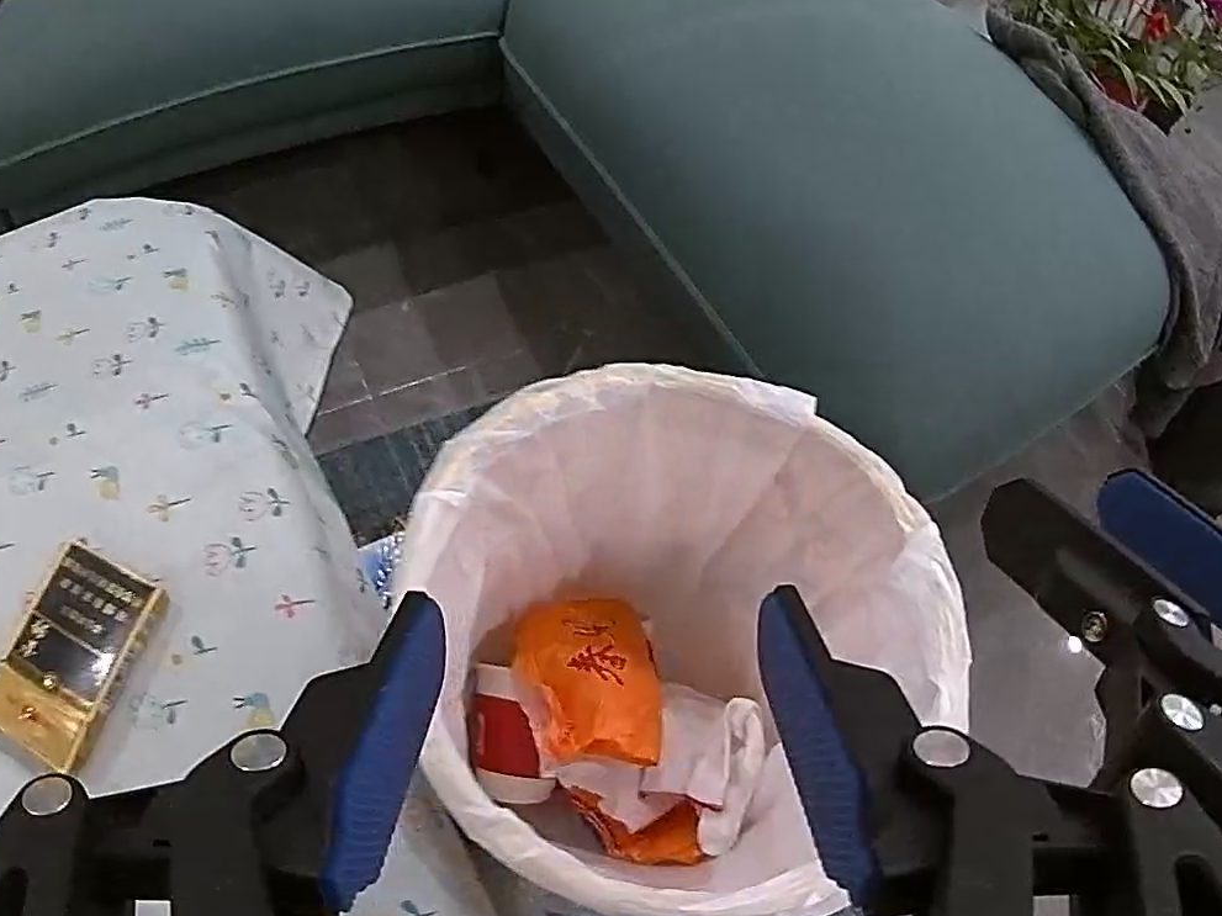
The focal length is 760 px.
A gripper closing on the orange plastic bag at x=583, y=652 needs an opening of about 3 inches.
